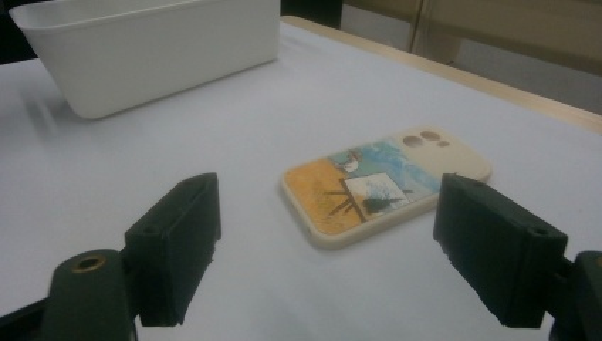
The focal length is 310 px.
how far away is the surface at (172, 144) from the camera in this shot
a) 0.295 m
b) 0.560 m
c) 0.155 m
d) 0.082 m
a) 0.295 m
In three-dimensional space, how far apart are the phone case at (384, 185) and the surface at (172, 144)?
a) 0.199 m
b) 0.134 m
a) 0.199 m
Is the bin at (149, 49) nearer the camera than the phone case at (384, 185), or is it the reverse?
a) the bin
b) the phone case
b) the phone case
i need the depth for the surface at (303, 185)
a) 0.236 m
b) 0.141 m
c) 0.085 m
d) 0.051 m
a) 0.236 m
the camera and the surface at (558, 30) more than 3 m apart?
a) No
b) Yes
a) No
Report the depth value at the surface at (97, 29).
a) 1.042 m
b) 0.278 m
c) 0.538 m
b) 0.278 m
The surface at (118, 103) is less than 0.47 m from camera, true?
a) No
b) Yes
b) Yes
